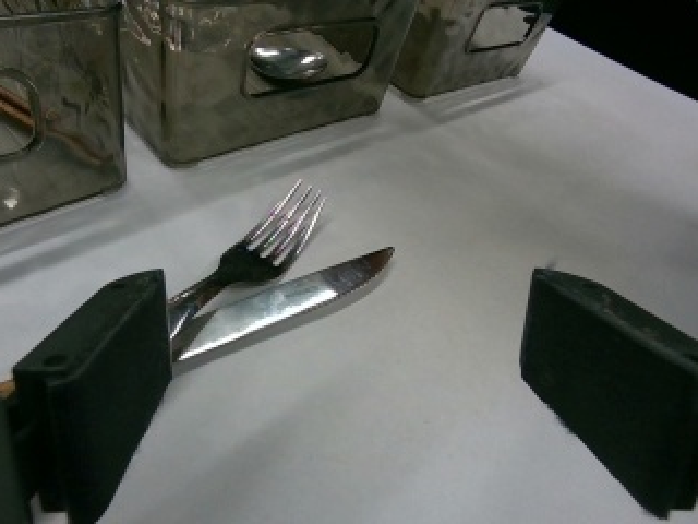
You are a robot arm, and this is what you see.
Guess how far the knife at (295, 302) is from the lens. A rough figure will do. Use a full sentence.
The distance between the camera and the knife at (295, 302) comes out to 18 centimetres.
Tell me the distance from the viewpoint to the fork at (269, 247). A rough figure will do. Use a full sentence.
The camera is separated from the fork at (269, 247) by 20 centimetres.
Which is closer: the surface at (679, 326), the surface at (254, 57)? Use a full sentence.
Comparing the surface at (679, 326) with the surface at (254, 57), the nearer to the camera is the surface at (254, 57).
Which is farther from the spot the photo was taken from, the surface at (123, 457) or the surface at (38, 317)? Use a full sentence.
Between the surface at (38, 317) and the surface at (123, 457), the one that lies farther from the camera is the surface at (38, 317).
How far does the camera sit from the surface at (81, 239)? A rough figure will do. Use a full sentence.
The surface at (81, 239) sits 18 centimetres from the camera.
